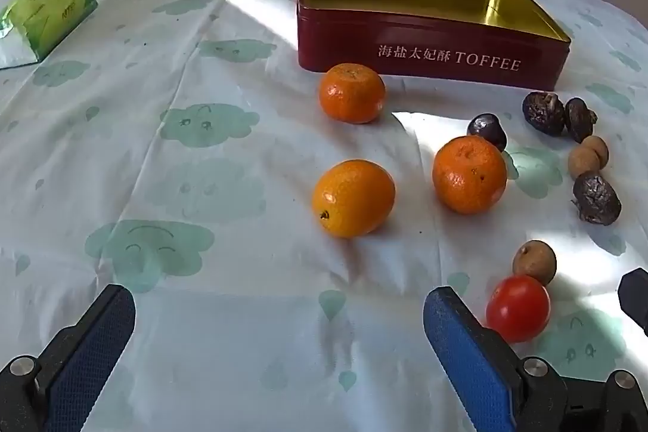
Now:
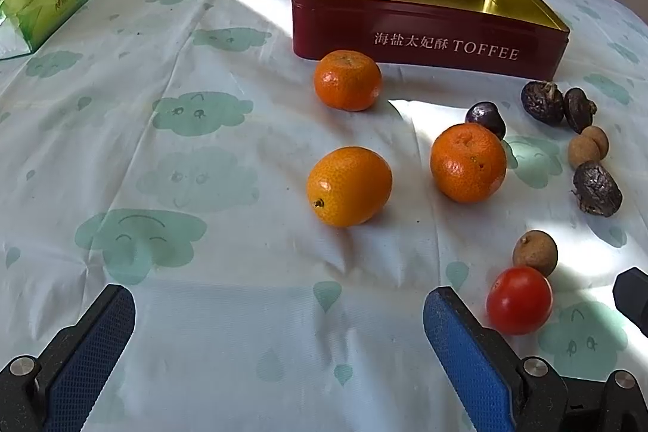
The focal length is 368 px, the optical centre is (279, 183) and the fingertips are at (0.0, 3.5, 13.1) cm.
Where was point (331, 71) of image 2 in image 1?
[336, 84]
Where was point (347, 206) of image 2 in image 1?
[352, 218]
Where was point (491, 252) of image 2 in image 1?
[491, 261]
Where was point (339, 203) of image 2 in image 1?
[344, 215]
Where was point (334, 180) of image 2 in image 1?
[339, 192]
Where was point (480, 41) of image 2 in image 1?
[482, 52]
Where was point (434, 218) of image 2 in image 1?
[436, 228]
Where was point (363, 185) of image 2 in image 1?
[367, 198]
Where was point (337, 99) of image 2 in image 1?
[341, 112]
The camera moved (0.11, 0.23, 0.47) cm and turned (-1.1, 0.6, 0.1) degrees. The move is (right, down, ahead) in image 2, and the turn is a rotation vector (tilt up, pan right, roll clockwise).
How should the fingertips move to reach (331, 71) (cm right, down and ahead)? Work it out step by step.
Match in image 1: (336, 84)
Lens distortion: small
Corrected for the turn = (336, 84) rotated by (1.1, -0.6, -0.1) degrees = (332, 76)
Parallax in y = 76 − 71 = 5 px, too small to triangulate
Depth by eye ≈ 20.6 cm
Right of the camera ≈ 3.0 cm
Down from the camera ≈ -6.6 cm
Offset = (right, down, depth) − fingertips = (3.0, -6.6, 20.6) − (0.0, 3.5, 13.1) = (3.0, -10.1, 7.5) cm
Between the fingers? no
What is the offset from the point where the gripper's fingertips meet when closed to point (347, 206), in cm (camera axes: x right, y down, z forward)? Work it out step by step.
Match in image 1: (352, 218)
Lens distortion: small
Corrected for the turn = (352, 218) rotated by (1.1, -0.6, -0.1) degrees = (348, 211)
Parallax in y = 211 − 206 = 5 px, too small to triangulate
Depth by eye ≈ 15.6 cm
Right of the camera = (x − centre x) × depth / focal length = (347 − 279) × 15.6 / 368 = 2.9 cm
Down from the camera = (y − centre y) × depth / focal length = (206 − 183) × 15.6 / 368 = 1.0 cm
Offset = (right, down, depth) − fingertips = (2.9, 1.0, 15.6) − (0.0, 3.5, 13.1) = (2.9, -2.5, 2.5) cm
Between the fingers? no
